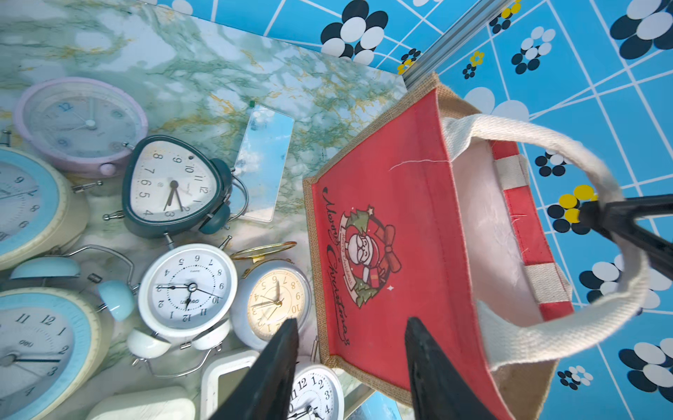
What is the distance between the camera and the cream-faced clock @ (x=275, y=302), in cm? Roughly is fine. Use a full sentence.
Along the camera's viewing axis, the cream-faced clock @ (x=275, y=302) is 26 cm out.
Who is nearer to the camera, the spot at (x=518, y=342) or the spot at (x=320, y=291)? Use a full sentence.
For the spot at (x=518, y=342) versus the spot at (x=320, y=291), closer to the camera is the spot at (x=518, y=342).
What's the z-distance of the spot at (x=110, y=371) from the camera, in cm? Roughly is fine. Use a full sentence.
The spot at (x=110, y=371) has a depth from the camera of 20 cm.
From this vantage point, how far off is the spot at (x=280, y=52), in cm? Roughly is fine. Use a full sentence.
The picture puts the spot at (x=280, y=52) at a depth of 43 cm.
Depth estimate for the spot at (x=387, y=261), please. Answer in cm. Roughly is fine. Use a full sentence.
The spot at (x=387, y=261) has a depth from the camera of 24 cm.
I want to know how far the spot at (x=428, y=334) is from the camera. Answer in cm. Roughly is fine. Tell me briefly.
The spot at (x=428, y=334) sits 8 cm from the camera.
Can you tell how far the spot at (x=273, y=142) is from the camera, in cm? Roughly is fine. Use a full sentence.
The spot at (x=273, y=142) appears at a camera distance of 34 cm.
